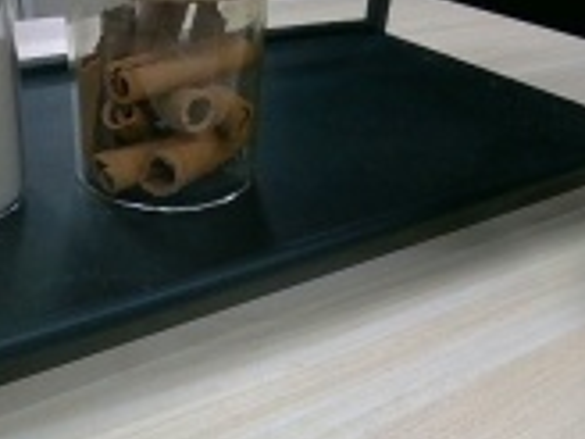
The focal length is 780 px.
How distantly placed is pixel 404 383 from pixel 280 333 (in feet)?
0.146

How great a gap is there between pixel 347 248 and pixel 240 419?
0.094 meters

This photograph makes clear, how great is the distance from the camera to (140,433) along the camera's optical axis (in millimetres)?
206

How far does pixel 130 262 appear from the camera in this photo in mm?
267

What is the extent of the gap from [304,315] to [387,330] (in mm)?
28

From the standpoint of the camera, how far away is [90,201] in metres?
0.302

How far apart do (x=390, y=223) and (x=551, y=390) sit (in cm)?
9.2

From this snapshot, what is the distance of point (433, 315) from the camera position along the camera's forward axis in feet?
0.893

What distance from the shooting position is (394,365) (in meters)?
0.245

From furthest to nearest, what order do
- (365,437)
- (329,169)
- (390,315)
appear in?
1. (329,169)
2. (390,315)
3. (365,437)

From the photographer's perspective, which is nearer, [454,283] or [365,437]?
[365,437]

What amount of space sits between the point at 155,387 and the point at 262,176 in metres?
0.138

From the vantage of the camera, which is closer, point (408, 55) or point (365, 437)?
point (365, 437)

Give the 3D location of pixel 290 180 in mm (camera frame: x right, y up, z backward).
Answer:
(-1, 16, -338)

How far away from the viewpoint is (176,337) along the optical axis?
247 mm

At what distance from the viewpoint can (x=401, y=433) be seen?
217 mm

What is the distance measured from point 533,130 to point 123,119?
0.235 m

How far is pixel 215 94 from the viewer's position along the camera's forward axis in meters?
0.294

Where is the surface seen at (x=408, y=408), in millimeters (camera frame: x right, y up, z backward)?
(34, -56, -226)

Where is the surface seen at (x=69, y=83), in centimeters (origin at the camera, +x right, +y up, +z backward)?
(-11.9, 7.1, -41.8)

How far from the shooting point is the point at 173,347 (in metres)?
0.242

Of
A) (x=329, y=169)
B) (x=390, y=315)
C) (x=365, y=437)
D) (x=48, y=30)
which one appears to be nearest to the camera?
(x=365, y=437)

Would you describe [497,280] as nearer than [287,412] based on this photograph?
No
